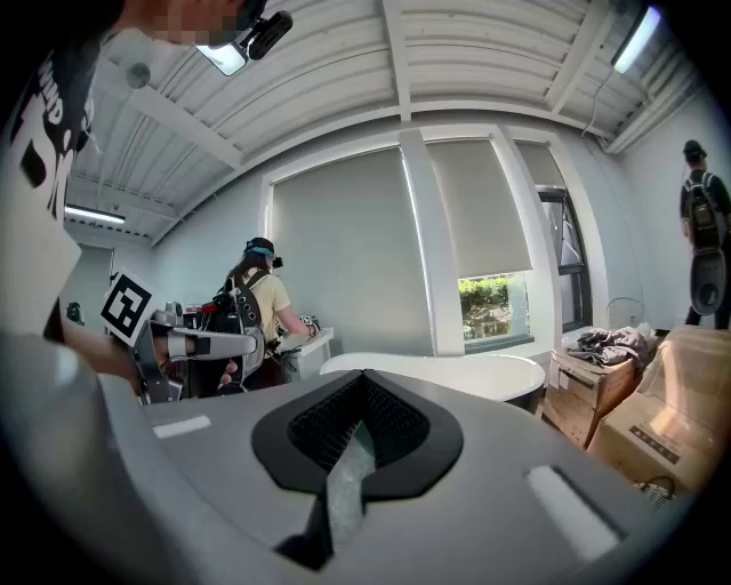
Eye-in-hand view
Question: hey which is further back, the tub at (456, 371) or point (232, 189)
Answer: It's point (232, 189).

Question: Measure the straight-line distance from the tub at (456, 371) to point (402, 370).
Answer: My estimate is 0.4 metres.

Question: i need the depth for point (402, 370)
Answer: Approximately 1.2 metres.

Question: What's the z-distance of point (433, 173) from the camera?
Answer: 1.2 metres from the camera.

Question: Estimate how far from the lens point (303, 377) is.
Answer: Roughly 0.9 metres.

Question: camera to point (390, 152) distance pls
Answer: Estimated at 1.5 metres.

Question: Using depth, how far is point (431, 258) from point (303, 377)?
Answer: Somewhere around 1.2 metres.

